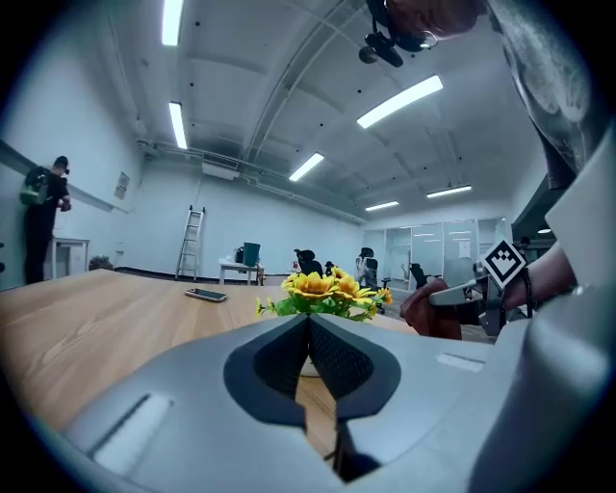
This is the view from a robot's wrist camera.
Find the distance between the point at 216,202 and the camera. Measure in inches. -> Around 144.3 in.
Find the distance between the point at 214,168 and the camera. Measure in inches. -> Around 124.6 in.
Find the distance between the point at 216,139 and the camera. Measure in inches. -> Around 110.2 in.
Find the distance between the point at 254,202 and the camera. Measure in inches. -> Around 168.4 in.
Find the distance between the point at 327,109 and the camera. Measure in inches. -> Around 89.0 in.
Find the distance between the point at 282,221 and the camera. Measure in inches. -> Around 187.1 in.
